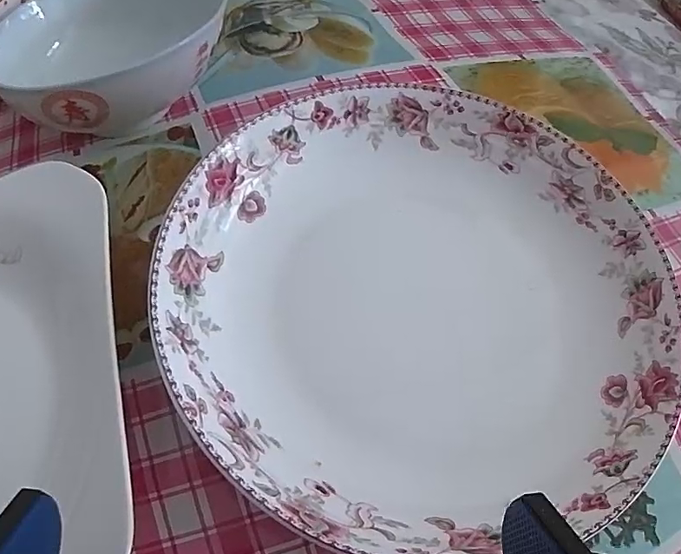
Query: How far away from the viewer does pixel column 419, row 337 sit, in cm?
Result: 17.7cm
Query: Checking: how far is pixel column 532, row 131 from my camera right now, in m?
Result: 0.205m
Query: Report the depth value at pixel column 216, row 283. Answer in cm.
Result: 17.3cm
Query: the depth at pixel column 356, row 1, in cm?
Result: 30.4cm
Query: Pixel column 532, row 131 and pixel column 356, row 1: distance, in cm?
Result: 16.4cm
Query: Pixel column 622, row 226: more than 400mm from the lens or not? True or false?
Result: False
